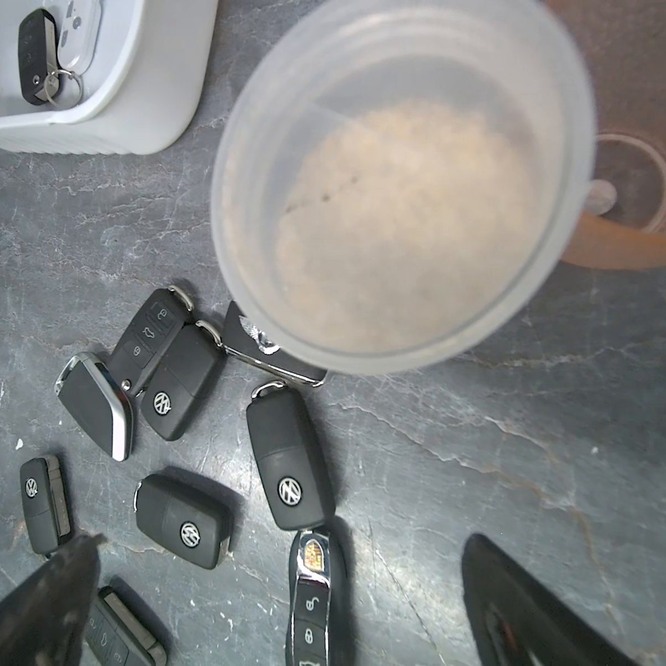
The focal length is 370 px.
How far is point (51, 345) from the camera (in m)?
0.296
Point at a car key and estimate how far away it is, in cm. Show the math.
Pixel: (286, 447)
Opposite edges: (256, 464), (320, 446)
Size in the image = sqrt((320 - 256)^2 + (464 - 446)^2) = 66 px
True size ≈ 3.4 cm
Distance = focal length * true size / size in the image = 370 * 3.4 / 66 = 19.1 cm
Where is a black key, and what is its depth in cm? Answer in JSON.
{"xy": [186, 521], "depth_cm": 21.0}
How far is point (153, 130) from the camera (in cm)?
22.8
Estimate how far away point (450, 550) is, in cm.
16.6
